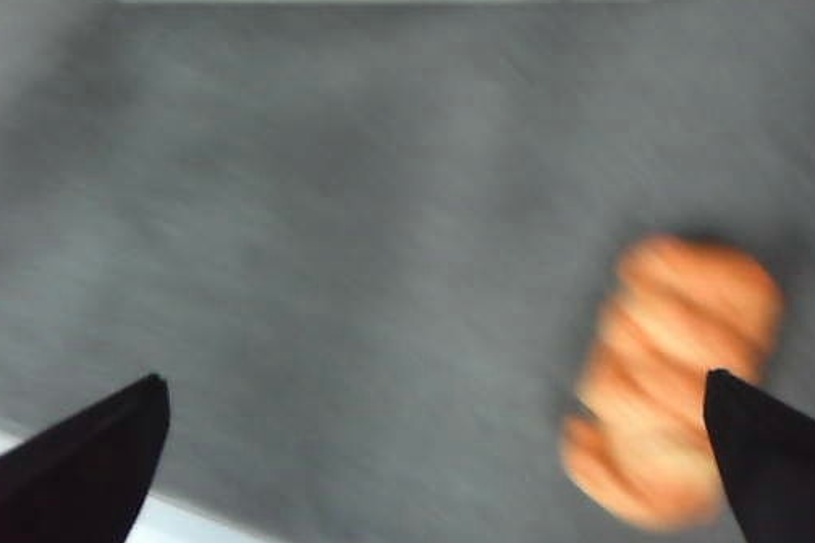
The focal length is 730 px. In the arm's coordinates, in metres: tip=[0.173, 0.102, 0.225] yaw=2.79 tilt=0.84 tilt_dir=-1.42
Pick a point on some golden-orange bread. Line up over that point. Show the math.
Golden-orange bread: pixel (697, 307)
Spot straight below the gripper: (647, 443)
Gap right in the image ≈ 0.022 m
Gap up in the image ≈ 0.047 m
Image right, in the arm's axes = (cos(yaw), sin(yaw)) = (cos(2.79), sin(2.79)) = (-0.939, 0.344)
Image up, in the arm's axes = (-sin(yaw), cos(yaw)) = (-0.344, -0.939)
Move = gap right · image right + gap up · image up = 0.022 · (-0.939, 0.344) + 0.047 · (-0.344, -0.939) = (-0.037, -0.037) m
Target = tip + move = (0.173, 0.102) + (-0.037, -0.037) = (0.136, 0.065) m
Distance to move = √((-0.037)² + (-0.037)²) = 0.052 m
Lined up to begin with (within 0.02 m)? 0.052 ≥ 0.02, so no
